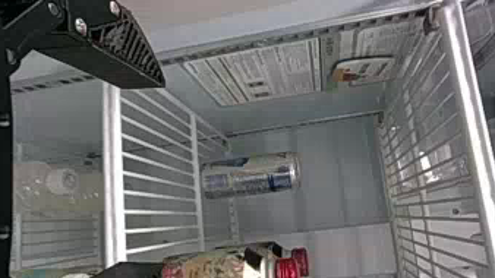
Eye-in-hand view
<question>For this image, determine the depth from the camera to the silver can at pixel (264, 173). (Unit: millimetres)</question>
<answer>415</answer>
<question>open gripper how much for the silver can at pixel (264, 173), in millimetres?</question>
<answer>51</answer>
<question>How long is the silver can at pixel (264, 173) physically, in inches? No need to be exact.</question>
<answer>5</answer>
